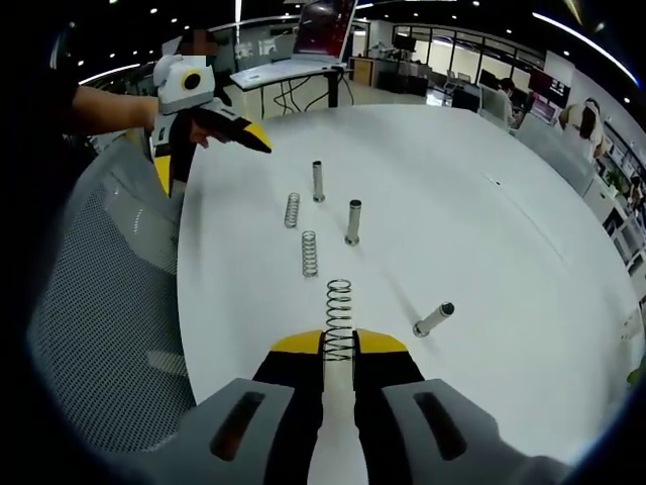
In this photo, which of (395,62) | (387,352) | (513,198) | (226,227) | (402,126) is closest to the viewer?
(387,352)

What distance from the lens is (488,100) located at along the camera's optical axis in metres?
1.481

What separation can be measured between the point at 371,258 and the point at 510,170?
50.2 cm

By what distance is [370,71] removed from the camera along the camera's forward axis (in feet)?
12.468

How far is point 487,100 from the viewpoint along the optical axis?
149.8 centimetres

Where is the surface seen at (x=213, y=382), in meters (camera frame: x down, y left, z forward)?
(0.131, 0.108, 0.139)

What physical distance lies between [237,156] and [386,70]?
5207 mm

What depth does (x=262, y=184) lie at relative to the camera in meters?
0.319

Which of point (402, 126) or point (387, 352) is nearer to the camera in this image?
point (387, 352)

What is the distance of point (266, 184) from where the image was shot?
1.047 ft

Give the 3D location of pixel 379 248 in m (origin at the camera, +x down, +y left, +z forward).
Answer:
(0.011, -0.053, 0.240)

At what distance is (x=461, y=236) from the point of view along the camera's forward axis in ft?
0.822

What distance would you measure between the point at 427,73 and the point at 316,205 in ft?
19.160

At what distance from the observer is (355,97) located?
347.6 cm

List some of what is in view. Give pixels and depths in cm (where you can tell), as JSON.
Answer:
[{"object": "leaning pin", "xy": [431, 319], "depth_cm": 15.0}, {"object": "mesh chair", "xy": [111, 304]}]

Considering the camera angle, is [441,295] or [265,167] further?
[265,167]

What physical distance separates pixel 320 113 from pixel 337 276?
520 millimetres

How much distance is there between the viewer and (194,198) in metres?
0.305
